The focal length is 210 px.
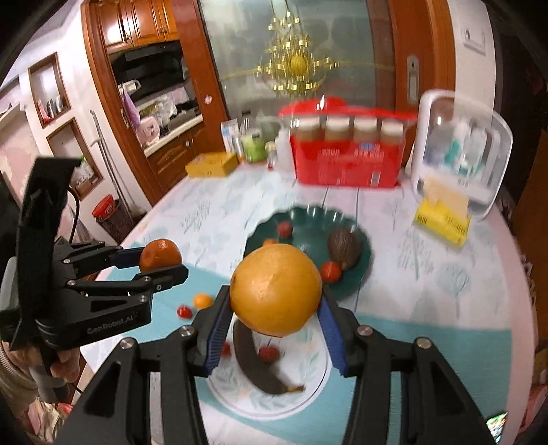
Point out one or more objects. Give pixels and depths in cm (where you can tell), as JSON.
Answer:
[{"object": "teal mat", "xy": [462, 359]}, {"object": "tomato", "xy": [184, 312], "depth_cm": 33.4}, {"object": "blackened banana", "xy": [253, 363], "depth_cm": 25.4}, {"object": "white patterned plate", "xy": [308, 387], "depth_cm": 24.1}, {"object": "big yellow-orange fruit", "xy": [276, 289], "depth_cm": 9.7}]

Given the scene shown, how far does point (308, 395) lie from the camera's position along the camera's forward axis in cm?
23.2

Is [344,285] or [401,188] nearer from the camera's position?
[344,285]

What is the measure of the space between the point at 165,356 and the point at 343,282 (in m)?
0.32

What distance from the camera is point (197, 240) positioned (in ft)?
1.59

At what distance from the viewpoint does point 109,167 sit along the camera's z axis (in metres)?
1.12

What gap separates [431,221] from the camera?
35.4 cm

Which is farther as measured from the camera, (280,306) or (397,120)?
(397,120)

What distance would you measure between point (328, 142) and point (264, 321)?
0.44 metres

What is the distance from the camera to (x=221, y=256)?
1.448 feet

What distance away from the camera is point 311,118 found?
422 mm

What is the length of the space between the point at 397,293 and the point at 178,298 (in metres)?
0.42

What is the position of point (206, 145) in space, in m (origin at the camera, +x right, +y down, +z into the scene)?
(-0.642, -0.834, 1.747)

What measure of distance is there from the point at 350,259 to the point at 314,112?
0.33 meters

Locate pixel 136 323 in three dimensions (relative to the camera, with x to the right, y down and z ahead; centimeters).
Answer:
(-8.6, 5.5, 10.1)

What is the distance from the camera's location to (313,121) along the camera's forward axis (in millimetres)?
421

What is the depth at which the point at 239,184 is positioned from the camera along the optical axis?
0.63 metres

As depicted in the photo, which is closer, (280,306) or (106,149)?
(280,306)
